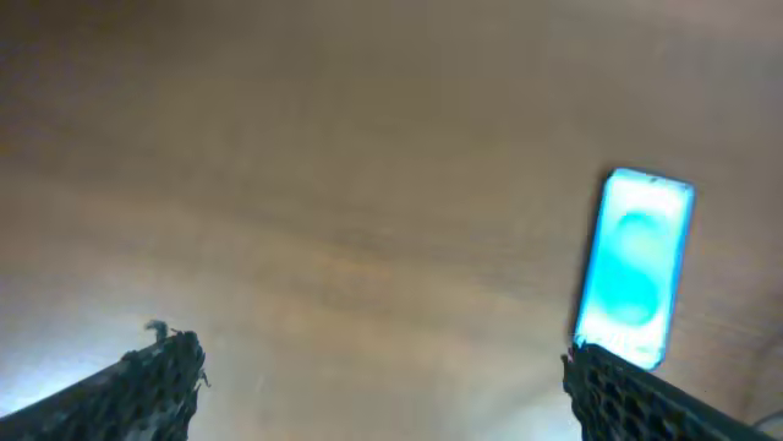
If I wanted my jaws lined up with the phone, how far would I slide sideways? right 8.2 inches
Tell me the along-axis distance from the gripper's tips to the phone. 8.4 inches
